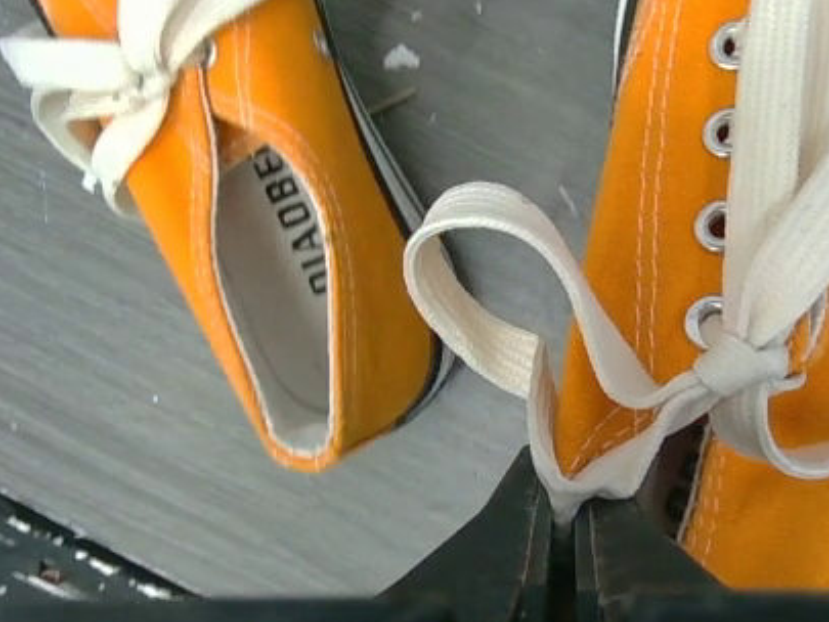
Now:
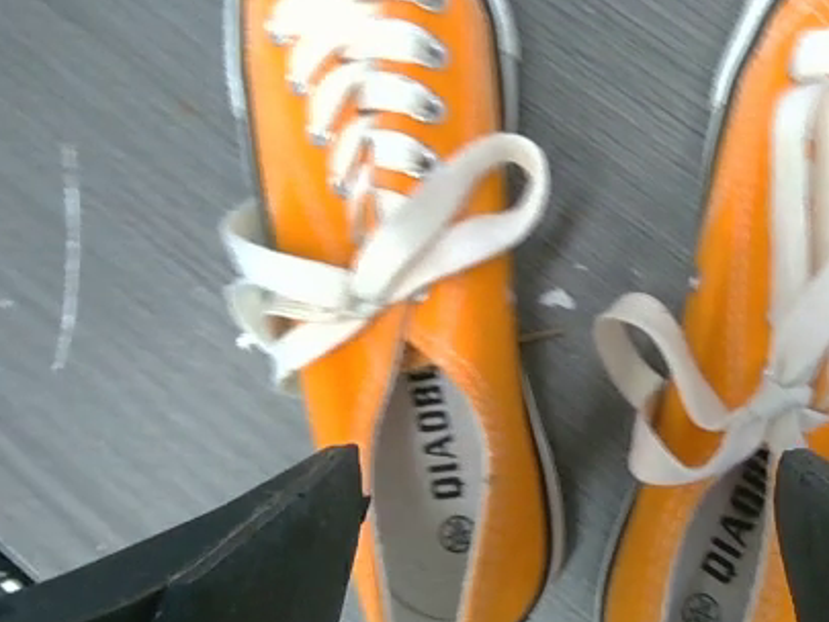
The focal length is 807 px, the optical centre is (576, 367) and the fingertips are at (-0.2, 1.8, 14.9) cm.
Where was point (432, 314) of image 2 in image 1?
[226, 72]
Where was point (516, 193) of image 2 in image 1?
out of view
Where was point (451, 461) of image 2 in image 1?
[319, 252]
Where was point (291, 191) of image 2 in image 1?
out of view
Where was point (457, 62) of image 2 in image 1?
out of view
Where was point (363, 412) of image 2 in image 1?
[198, 208]
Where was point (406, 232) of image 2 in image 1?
out of view
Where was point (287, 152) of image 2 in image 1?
out of view
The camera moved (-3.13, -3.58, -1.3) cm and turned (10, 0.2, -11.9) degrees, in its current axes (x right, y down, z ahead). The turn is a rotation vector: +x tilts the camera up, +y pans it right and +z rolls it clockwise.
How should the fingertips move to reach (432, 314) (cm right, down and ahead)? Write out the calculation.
Match in image 1: (226, 72)
Lens distortion: small
With the camera's turn undone = (226, 72) rotated by (-10, -0.2, 11.9) degrees = (292, 161)
Shift in y = 161 - 314 = -153 px
Pixels from centre = 161 - 367 = -206 px
Depth = (focal length * move down - pixels from centre * move ahead) / shift = (807 * (-3.58) - (-206) * (-1.3)) / (-153) = (-2889.06 - 267.8) / (-153) = -3156.86 / (-153) = 20.6 cm
Right of the camera = (x - centre x) * depth / focal length = (432 - 576) * 20.6 / 807 = -3.7 cm
Down from the camera = (y - centre y) * depth / focal length = (314 - 367) * 20.6 / 807 = -1.4 cm
Offset = (right, down, depth) - fingertips = (-3.7, -1.4, 20.6) - (-0.2, 1.8, 14.9) = (-3.5, -3.2, 5.7) cm
Would closing now pinch that exact spot? no
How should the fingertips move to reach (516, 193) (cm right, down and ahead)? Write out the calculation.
Match in image 1: out of view, so can't triangulate
Depth by eye ≈ 22.3 cm
Right of the camera = (x - centre x) * depth / focal length = (516 - 576) * 22.3 / 807 = -1.7 cm
Down from the camera = (y - centre y) * depth / focal length = (193 - 367) * 22.3 / 807 = -4.8 cm
Offset = (right, down, depth) - fingertips = (-1.7, -4.8, 22.3) - (-0.2, 1.8, 14.9) = (-1.5, -6.6, 7.4) cm
Would closing now pinch that exact spot? no
